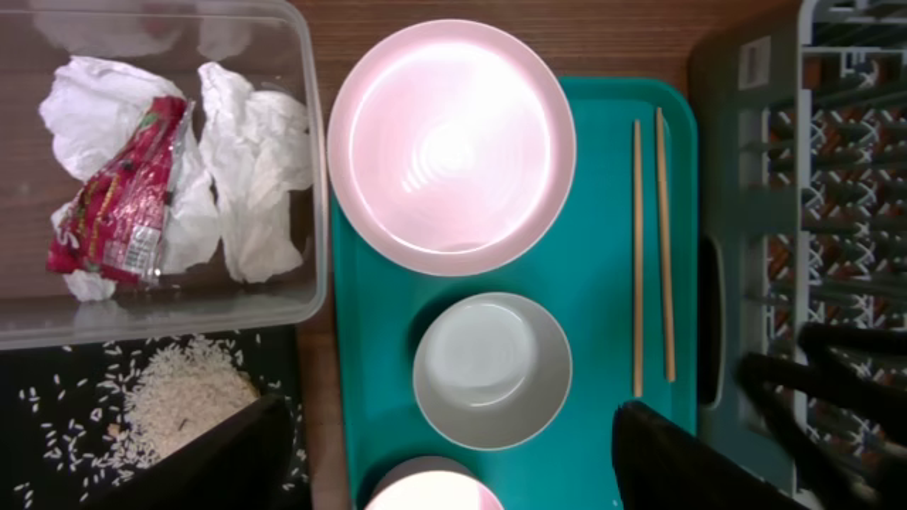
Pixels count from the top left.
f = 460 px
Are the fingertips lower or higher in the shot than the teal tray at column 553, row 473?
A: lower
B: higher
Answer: B
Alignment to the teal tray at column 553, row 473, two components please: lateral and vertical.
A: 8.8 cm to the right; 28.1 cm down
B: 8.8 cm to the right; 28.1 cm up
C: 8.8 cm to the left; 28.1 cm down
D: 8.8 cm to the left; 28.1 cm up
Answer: A
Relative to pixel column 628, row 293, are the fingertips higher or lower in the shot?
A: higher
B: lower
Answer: B
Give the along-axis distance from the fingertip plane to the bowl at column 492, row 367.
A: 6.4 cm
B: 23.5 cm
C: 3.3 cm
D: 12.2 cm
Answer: B
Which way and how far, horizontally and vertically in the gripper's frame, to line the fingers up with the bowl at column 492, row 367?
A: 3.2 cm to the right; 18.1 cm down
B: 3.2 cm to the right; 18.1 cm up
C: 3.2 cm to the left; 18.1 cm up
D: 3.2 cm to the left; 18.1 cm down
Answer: A
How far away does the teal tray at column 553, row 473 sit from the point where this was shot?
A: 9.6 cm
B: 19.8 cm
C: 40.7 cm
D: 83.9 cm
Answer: C
